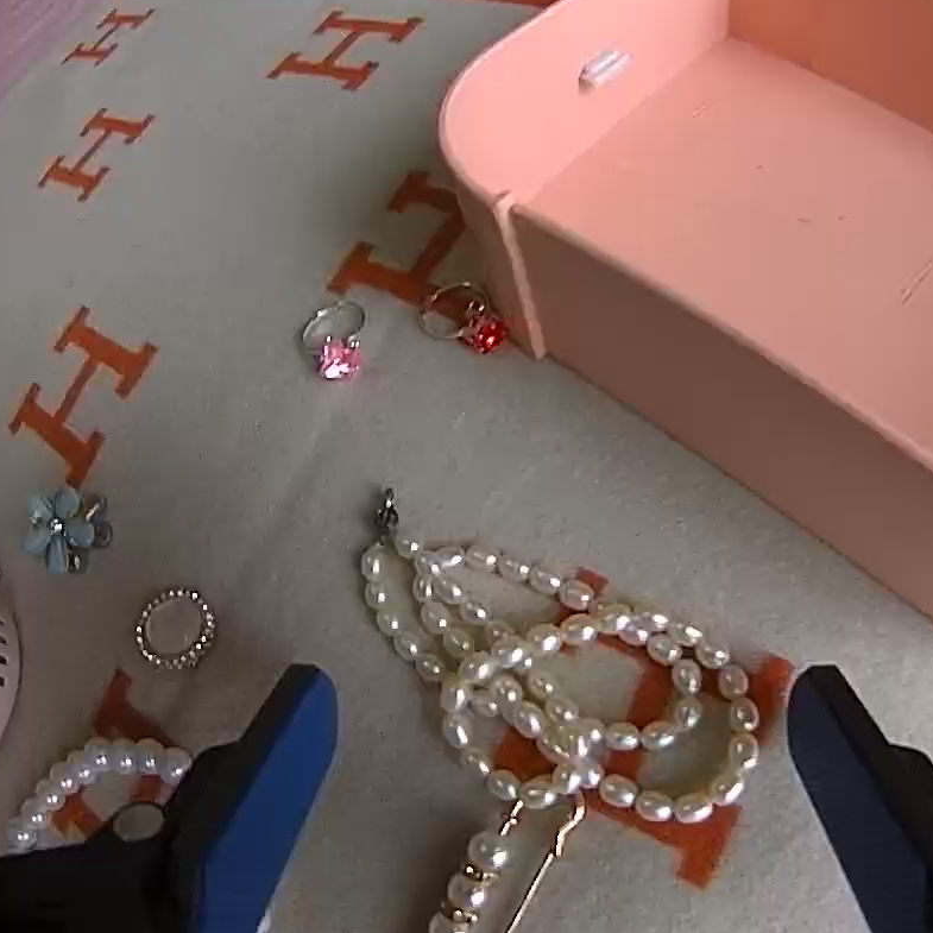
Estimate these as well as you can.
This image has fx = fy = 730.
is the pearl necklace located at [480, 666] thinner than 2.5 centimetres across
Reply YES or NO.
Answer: NO.
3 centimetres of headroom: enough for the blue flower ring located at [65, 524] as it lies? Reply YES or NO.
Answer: YES.
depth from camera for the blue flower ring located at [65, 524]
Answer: 14.2 centimetres, roughly.
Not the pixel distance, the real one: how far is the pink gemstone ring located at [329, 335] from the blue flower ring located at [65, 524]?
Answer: roughly 7.9 centimetres
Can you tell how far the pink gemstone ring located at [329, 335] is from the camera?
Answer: 16.3 centimetres or so.
